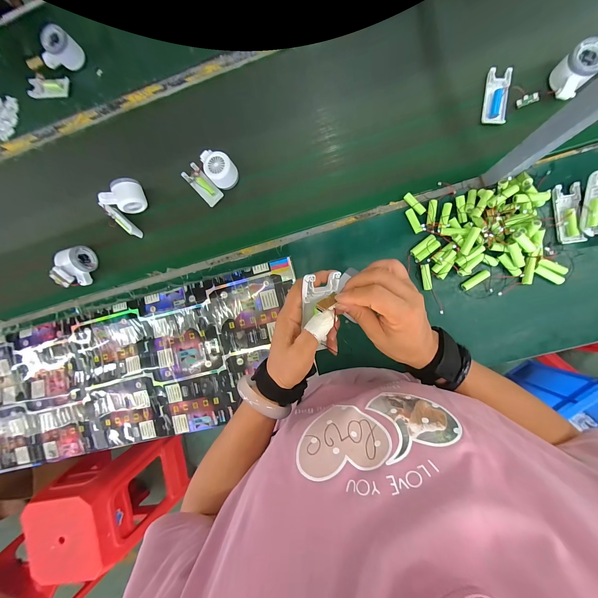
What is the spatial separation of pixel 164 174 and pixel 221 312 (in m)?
0.340

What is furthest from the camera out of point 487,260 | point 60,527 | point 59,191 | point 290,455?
point 60,527

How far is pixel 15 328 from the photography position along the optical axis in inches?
24.74

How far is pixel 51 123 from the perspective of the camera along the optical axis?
634 mm

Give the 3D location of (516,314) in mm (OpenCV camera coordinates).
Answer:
(405, 30, 473)

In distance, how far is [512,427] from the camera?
0.224 m

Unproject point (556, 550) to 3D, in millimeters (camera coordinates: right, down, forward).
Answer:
(136, 133, 134)

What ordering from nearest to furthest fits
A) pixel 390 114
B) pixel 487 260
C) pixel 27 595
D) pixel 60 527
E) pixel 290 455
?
pixel 290 455, pixel 487 260, pixel 390 114, pixel 60 527, pixel 27 595

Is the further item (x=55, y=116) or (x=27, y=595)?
(x=27, y=595)

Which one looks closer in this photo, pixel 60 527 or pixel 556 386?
pixel 556 386

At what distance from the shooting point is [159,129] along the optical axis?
63.9cm

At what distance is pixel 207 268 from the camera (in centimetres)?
56.2

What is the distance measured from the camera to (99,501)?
87.4cm

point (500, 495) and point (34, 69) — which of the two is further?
point (34, 69)

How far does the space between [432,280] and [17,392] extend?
3.297ft

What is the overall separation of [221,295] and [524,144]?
58.2cm

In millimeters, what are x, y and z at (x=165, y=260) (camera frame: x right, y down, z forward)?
(-327, -94, 621)

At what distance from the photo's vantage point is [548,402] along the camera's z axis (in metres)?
0.581

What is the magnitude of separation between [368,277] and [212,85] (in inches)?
24.50

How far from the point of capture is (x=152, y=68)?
59.4 cm

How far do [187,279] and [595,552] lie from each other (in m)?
0.615

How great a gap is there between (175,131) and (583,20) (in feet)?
2.832

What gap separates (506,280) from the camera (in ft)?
1.570
